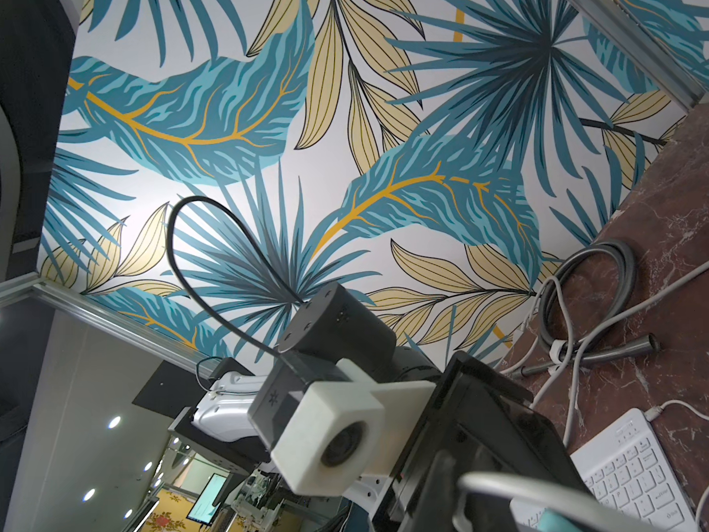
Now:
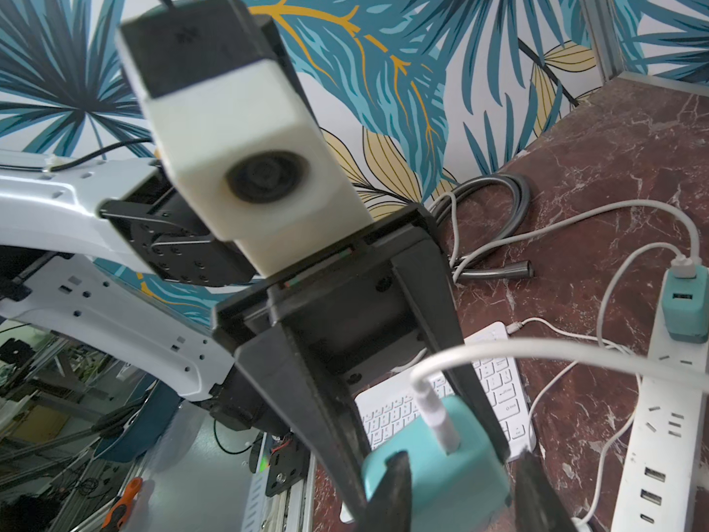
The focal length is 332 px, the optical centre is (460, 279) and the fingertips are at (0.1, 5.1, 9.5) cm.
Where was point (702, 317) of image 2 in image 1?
out of view
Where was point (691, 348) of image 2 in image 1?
out of view
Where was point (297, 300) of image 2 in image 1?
[410, 487]
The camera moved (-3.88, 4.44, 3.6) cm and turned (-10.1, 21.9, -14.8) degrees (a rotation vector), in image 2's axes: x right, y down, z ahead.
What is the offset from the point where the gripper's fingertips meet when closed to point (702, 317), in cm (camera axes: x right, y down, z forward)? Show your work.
In image 1: out of view, so can't triangulate
Depth: about 24.1 cm
Right of the camera: about 17.6 cm
Down from the camera: about 2.6 cm
Offset = (right, down, depth) - fingertips = (17.6, 2.6, 24.1) - (0.1, 5.1, 9.5) = (17.5, -2.5, 14.6) cm
Would the fingertips close on that exact spot? no
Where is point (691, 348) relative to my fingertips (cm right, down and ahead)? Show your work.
In image 1: out of view, so can't triangulate
Depth: about 26.5 cm
Right of the camera: about 18.5 cm
Down from the camera: about 5.2 cm
Offset = (right, down, depth) - fingertips = (18.5, 5.2, 26.5) - (0.1, 5.1, 9.5) = (18.4, 0.1, 17.0) cm
Would the fingertips close on that exact spot? no
